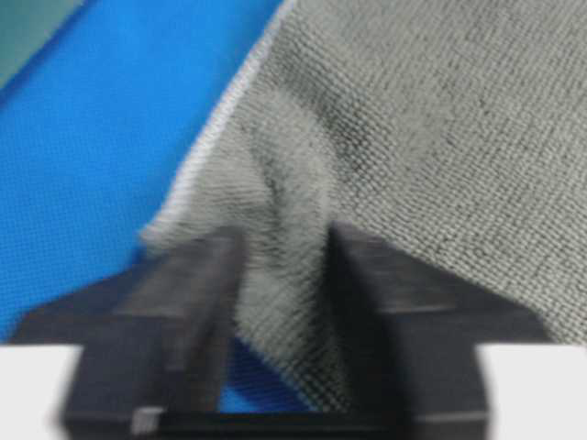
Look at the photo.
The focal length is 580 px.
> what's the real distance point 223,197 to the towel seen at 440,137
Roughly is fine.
6 cm.
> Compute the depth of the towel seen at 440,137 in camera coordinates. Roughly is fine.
16 cm.
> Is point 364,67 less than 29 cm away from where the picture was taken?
Yes.
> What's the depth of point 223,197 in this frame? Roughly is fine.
15 cm.
